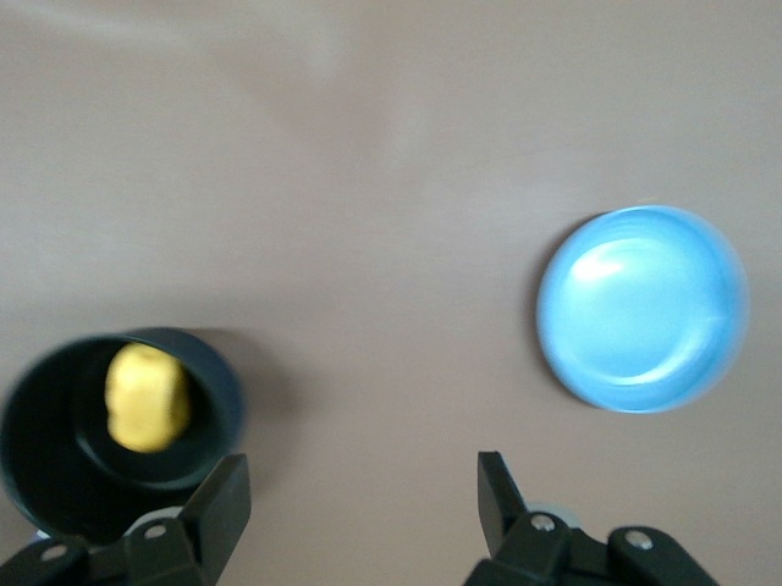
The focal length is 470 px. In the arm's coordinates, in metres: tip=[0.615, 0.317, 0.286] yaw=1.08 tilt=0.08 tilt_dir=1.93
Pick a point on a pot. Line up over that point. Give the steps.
Pot: pixel (49, 487)
Spot straight below the gripper: (363, 341)
Offset right in the image ≈ -0.254 m
Offset up in the image ≈ -0.105 m
Image right, in the arm's axes = (cos(yaw), sin(yaw)) = (cos(1.08), sin(1.08)) = (0.471, 0.882)
Image up, in the arm's axes = (-sin(yaw), cos(yaw)) = (-0.882, 0.471)
Move = offset right × image right + offset up × image up = -0.254 × (0.471, 0.882) + (-0.105) × (-0.882, 0.471) = (-0.027, -0.273) m
New position = tip + move = (0.615, 0.317) + (-0.027, -0.273) = (0.588, 0.044) m
Length of the move = √((-0.027)² + (-0.273)²) = 0.274 m
Lined up to begin with (within 0.02 m)? 0.274 ≥ 0.02, so no
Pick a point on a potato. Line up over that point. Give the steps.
Potato: pixel (146, 396)
Spot straight below the gripper: (363, 341)
Offset right in the image ≈ -0.177 m
Offset up in the image ≈ -0.033 m
Image right, in the arm's axes = (cos(yaw), sin(yaw)) = (cos(1.08), sin(1.08)) = (0.471, 0.882)
Image up, in the arm's axes = (-sin(yaw), cos(yaw)) = (-0.882, 0.471)
Move = offset right × image right + offset up × image up = -0.177 × (0.471, 0.882) + (-0.033) × (-0.882, 0.471) = (-0.054, -0.172) m
New position = tip + move = (0.615, 0.317) + (-0.054, -0.172) = (0.561, 0.145) m
Length of the move = √((-0.054)² + (-0.172)²) = 0.180 m
Lined up to begin with (within 0.02 m)? 0.180 ≥ 0.02, so no
